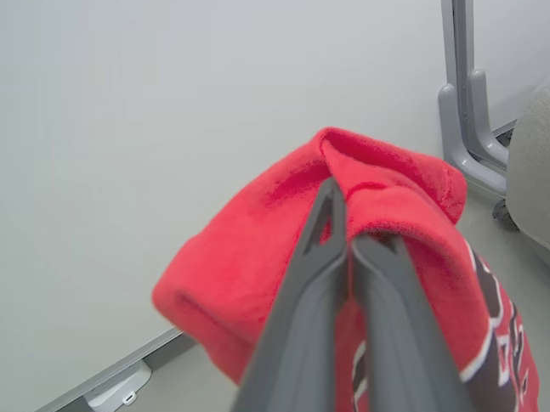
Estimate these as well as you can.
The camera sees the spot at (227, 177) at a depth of 624 mm.
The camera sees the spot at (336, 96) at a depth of 627 mm.
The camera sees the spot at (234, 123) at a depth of 587 mm.
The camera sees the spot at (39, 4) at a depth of 445 mm.
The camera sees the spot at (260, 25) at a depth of 533 mm.
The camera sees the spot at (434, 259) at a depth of 86 mm.
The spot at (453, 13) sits 643 mm from the camera.
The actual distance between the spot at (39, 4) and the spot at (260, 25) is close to 235 mm.
